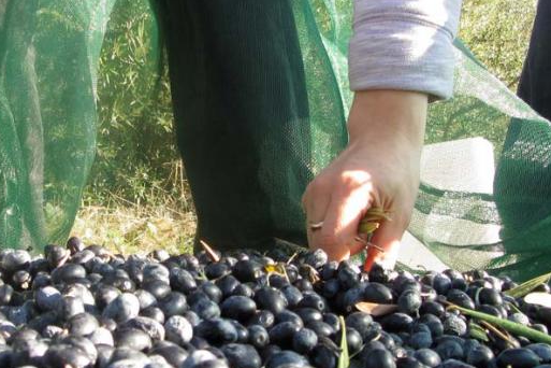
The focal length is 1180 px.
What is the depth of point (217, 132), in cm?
120.9
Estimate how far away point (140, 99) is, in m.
1.41
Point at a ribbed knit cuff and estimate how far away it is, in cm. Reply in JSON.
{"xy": [402, 57], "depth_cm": 105.3}
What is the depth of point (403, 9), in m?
1.06
